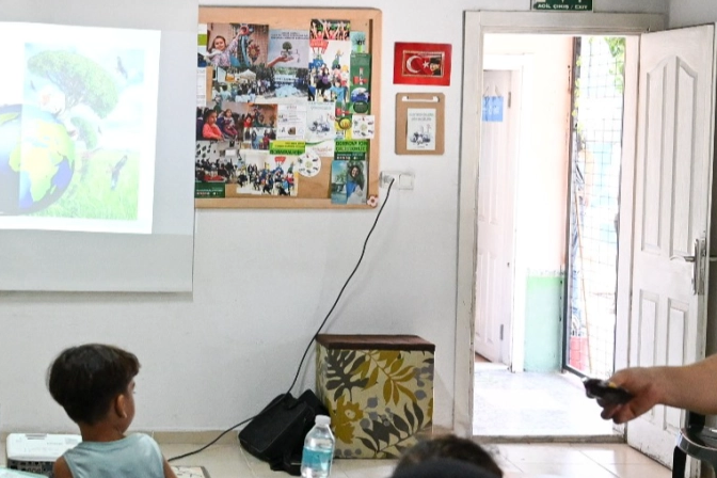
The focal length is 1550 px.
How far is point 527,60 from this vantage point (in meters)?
10.2

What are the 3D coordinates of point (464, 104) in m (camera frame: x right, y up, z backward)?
(0.51, 0.65, -7.65)

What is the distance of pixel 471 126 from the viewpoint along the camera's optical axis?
25.2 feet

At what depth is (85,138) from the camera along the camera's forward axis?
7.27m

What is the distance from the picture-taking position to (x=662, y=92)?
7490mm

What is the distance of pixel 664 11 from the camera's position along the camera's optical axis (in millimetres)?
7800

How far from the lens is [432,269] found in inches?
302

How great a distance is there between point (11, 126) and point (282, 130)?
1.28 metres

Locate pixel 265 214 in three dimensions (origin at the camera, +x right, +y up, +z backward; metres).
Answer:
(-0.45, 0.11, -7.49)

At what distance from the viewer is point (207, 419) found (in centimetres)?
752

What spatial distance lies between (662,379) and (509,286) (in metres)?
7.75

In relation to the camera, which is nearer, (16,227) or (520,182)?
(16,227)

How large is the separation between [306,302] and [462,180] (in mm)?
963

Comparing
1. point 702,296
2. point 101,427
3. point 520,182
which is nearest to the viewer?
point 101,427

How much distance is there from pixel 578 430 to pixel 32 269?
9.68ft

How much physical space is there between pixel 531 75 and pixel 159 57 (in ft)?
11.7

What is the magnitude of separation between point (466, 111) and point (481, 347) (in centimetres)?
337

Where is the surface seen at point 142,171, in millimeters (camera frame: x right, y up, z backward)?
(-1024, 321, -7341)

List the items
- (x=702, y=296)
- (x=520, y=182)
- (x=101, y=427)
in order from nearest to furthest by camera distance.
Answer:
1. (x=101, y=427)
2. (x=702, y=296)
3. (x=520, y=182)

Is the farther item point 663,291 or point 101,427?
point 663,291

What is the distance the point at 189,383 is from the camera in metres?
7.49

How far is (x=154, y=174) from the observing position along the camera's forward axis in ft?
24.1

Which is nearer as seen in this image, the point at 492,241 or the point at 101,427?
the point at 101,427
